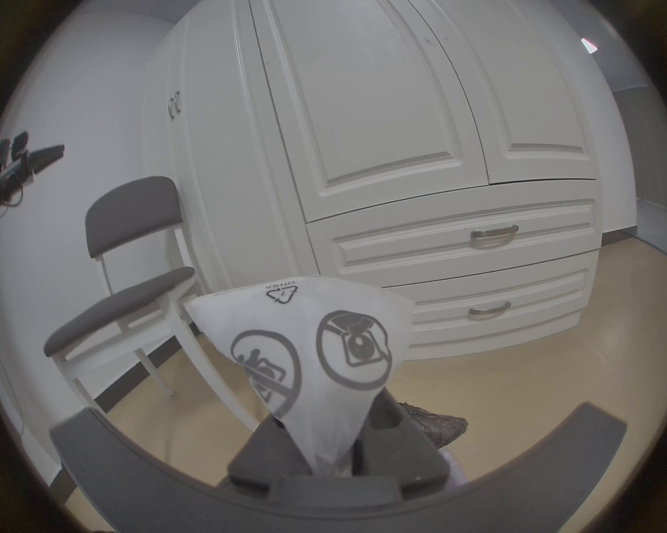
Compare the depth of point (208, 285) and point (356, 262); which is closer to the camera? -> point (356, 262)
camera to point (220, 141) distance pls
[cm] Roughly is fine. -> around 39 cm
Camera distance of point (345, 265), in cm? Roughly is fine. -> around 41 cm
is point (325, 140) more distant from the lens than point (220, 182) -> no
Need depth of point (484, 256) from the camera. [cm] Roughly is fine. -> around 31 cm
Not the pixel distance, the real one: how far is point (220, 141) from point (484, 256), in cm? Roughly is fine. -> around 72 cm
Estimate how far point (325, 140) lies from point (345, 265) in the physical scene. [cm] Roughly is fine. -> around 28 cm
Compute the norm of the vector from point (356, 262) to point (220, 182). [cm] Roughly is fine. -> around 44 cm
